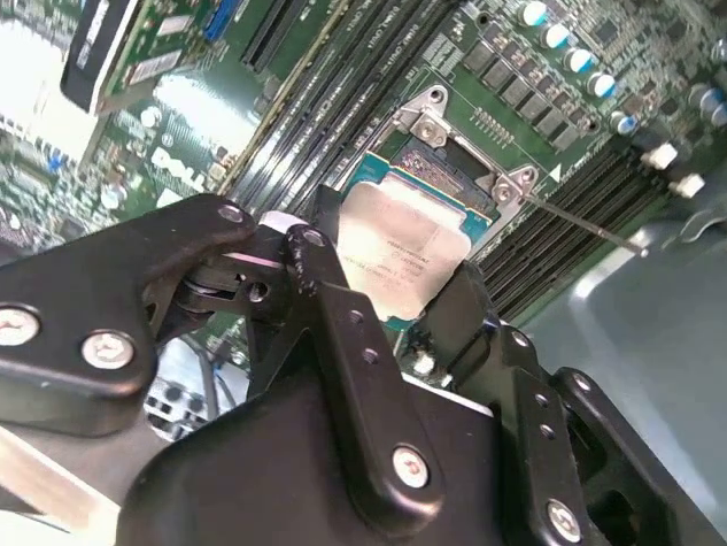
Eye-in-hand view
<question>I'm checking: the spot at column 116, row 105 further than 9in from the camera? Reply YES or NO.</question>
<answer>NO</answer>
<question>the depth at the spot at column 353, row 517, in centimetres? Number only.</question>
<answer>5.8</answer>
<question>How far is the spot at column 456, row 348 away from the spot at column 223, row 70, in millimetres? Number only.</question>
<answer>148</answer>
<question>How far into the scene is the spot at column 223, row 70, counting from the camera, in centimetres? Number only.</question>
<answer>18.8</answer>
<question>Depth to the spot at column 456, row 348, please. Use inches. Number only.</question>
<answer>5.1</answer>
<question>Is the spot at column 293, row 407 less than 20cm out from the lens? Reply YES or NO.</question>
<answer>YES</answer>
